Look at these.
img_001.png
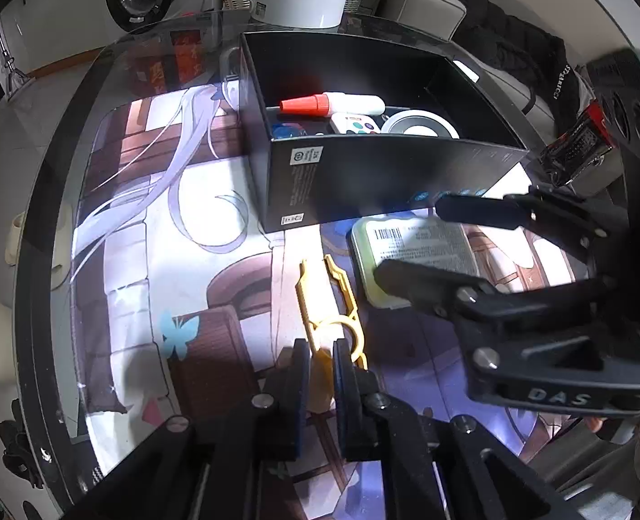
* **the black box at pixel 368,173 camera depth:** 0.132 m
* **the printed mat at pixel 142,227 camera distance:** 0.148 m
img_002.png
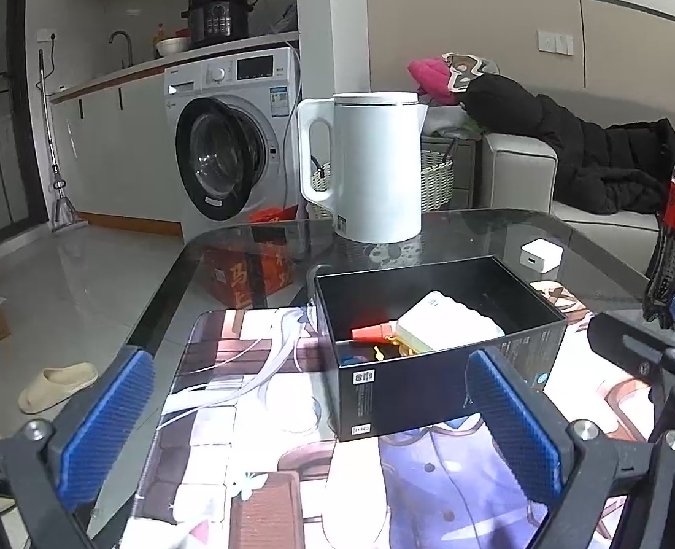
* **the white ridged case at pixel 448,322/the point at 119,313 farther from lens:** the point at 119,313
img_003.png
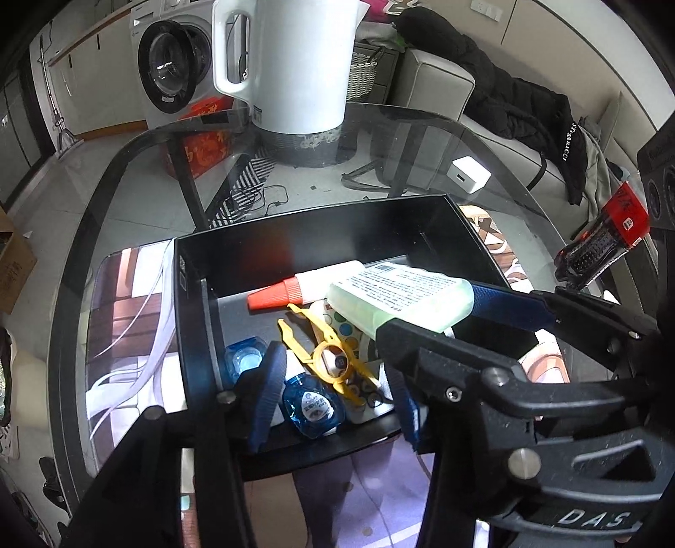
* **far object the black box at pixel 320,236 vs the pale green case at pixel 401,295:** the black box
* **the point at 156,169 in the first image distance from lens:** 0.165 m
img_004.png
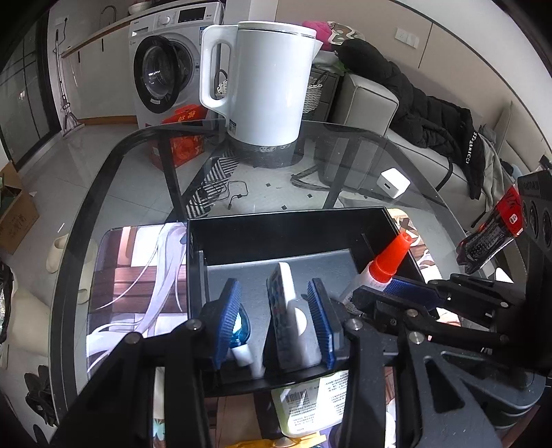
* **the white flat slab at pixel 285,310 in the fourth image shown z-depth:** 0.120 m
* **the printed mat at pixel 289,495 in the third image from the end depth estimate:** 0.212 m
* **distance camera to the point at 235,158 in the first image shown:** 0.180 m
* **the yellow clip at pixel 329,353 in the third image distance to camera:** 0.156 m
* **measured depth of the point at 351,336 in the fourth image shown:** 0.071 m
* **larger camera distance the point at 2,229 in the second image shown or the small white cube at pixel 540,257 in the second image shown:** the point at 2,229 in the second image shown
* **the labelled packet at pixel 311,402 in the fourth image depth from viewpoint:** 0.122 m
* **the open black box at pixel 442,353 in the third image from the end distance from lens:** 0.232 m
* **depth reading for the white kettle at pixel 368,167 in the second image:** 0.532 m
